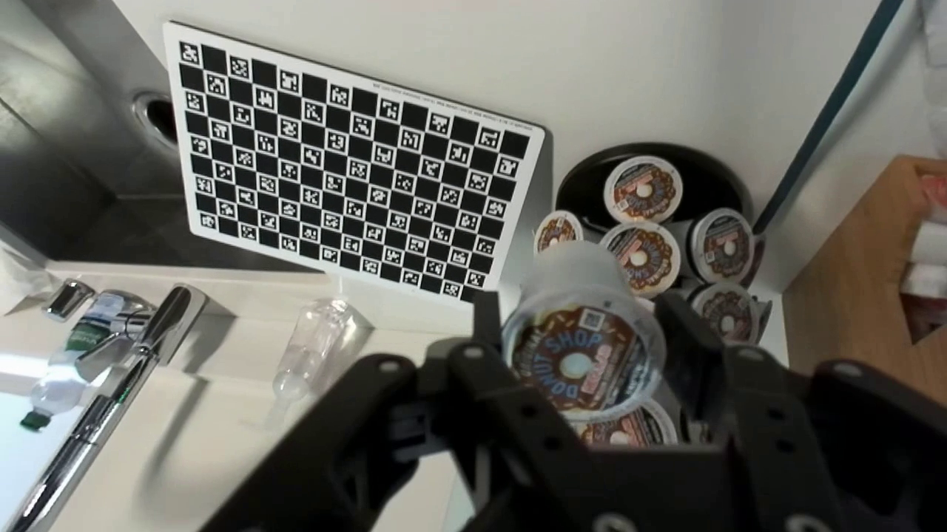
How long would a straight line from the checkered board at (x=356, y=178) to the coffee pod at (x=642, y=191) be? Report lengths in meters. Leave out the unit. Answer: 0.235
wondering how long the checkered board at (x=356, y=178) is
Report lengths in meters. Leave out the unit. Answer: 0.296
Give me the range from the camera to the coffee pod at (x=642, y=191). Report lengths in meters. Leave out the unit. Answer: 0.358
